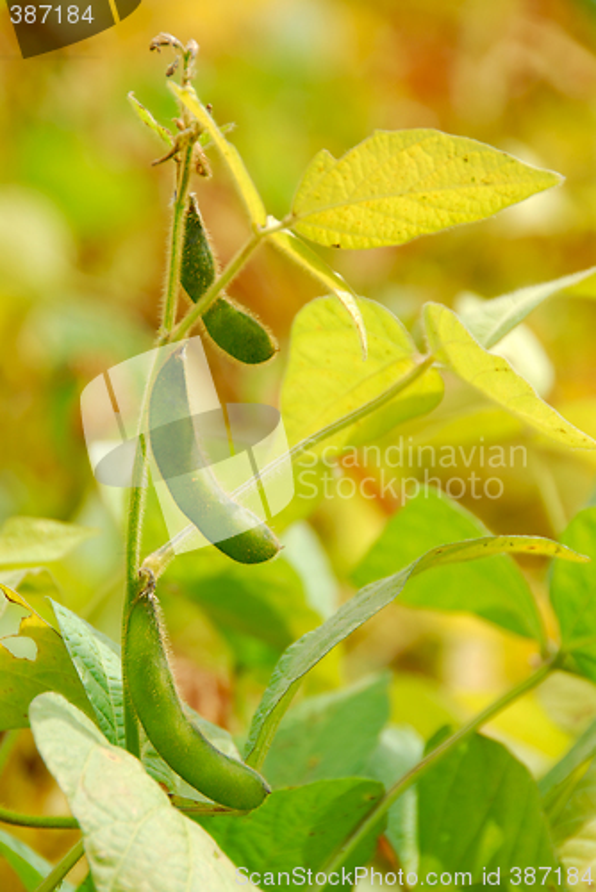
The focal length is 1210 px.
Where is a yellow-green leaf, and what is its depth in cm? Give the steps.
Pixel: (407, 188)
Endpoints: (293, 206), (557, 173)
Size in pixels = √((557 − 293)² + (206 − 173)²) = 266 px
True size ≈ 5.3 cm
Depth = focal length × true size / size in pixels = 1210 × 5.3 / 266 = 24.1 cm
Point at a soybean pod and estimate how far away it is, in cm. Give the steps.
Pixel: (173, 718)
Endpoints: (129, 614), (243, 810)
Size in pixels = √((243 − 129)² + (810 − 614)²) = 227 px
True size ≈ 4.3 cm
Depth = focal length × true size / size in pixels = 1210 × 4.3 / 227 = 22.9 cm
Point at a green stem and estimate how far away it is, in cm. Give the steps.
Pixel: (132, 582)
Endpoints: (129, 750), (140, 436)
Size in pixels = √((140 − 129)² + (750 − 436)²) = 314 px
True size ≈ 6.2 cm
Depth = focal length × true size / size in pixels = 1210 × 6.2 / 314 = 23.9 cm
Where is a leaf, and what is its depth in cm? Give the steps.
Pixel: (359, 618)
Endpoints: (245, 753), (548, 539)
Size in pixels = √((548 − 245)² + (753 − 539)²) = 371 px
True size ≈ 7.5 cm
Depth = focal length × true size / size in pixels = 1210 × 7.5 / 371 = 24.5 cm
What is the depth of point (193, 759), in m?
0.229
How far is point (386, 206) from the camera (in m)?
0.244
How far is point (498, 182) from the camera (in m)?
0.237
